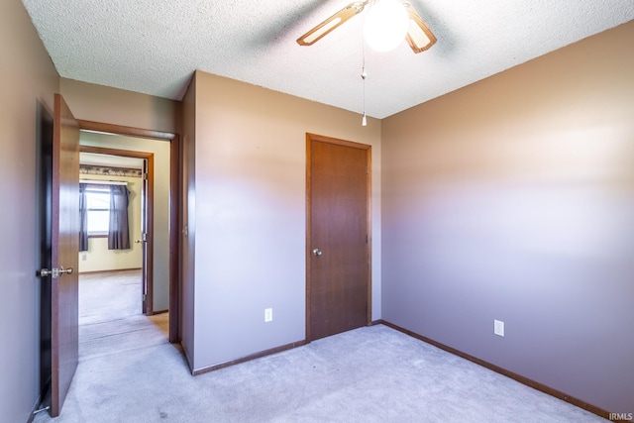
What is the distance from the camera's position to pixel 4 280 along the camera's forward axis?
1416mm

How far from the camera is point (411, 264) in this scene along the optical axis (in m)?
3.15

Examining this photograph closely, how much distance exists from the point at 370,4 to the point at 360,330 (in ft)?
9.79

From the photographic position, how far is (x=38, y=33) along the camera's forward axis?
6.13 feet

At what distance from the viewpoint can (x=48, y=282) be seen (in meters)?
2.15

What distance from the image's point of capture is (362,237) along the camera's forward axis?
340 cm

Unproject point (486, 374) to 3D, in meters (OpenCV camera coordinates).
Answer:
(1.36, 1.30, 2.36)

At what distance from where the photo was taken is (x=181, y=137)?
9.80 ft

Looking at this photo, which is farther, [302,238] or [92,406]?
[302,238]

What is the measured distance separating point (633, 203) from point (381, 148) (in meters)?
2.22

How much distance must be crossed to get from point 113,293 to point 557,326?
580cm

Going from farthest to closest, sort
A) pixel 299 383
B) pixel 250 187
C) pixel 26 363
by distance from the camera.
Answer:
pixel 250 187
pixel 299 383
pixel 26 363

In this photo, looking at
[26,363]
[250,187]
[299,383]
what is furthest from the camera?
[250,187]

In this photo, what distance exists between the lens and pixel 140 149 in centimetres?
386

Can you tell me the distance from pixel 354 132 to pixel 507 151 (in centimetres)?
154

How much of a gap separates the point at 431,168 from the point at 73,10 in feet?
9.61

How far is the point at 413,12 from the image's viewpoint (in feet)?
4.32

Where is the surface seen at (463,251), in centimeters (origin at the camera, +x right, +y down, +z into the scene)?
(132, 36, 268)

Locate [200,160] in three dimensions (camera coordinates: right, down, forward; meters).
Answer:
(-0.95, -0.41, 2.41)

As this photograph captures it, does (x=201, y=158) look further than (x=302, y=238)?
No

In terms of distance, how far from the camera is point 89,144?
3.59 meters

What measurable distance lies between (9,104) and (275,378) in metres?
2.35

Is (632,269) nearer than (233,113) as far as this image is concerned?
Yes
